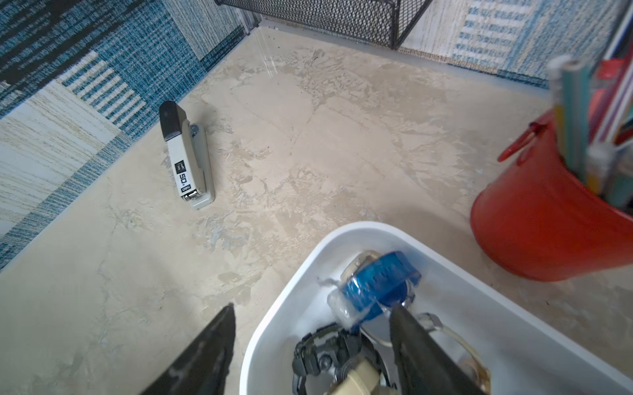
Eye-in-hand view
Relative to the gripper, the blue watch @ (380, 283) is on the right.
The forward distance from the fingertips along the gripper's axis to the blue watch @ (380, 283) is 1.7 inches.
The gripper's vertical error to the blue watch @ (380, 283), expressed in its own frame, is 1.0 inches down.
